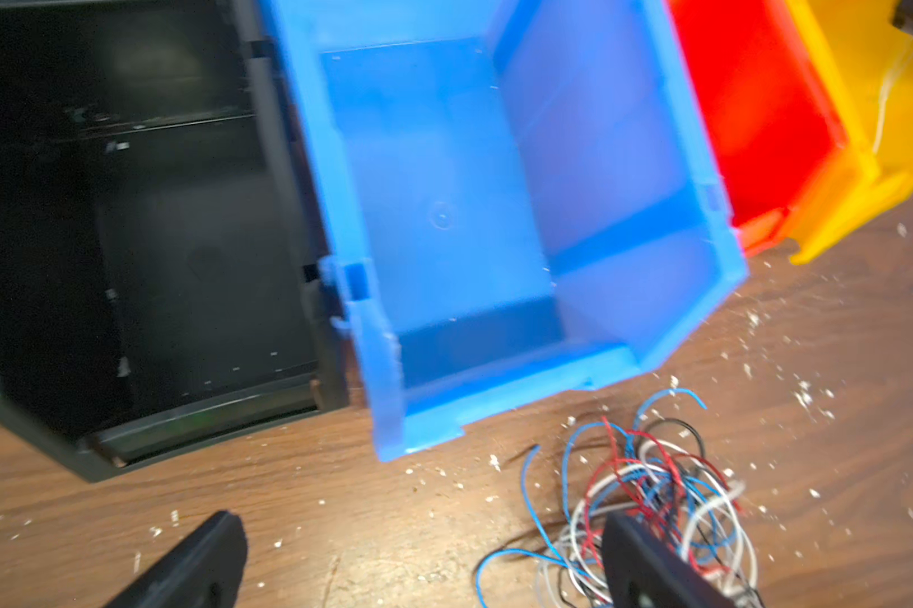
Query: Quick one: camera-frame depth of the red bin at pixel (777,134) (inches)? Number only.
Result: 9.2
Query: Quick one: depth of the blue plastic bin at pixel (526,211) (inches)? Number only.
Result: 10.1
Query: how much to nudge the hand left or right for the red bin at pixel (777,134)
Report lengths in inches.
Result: right by 8.8
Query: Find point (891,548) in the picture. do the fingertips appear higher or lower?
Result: higher
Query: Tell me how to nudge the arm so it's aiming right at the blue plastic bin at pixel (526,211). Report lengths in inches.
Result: right by 2.9, then up by 1.0
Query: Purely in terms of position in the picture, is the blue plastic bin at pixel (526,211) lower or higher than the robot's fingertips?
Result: higher
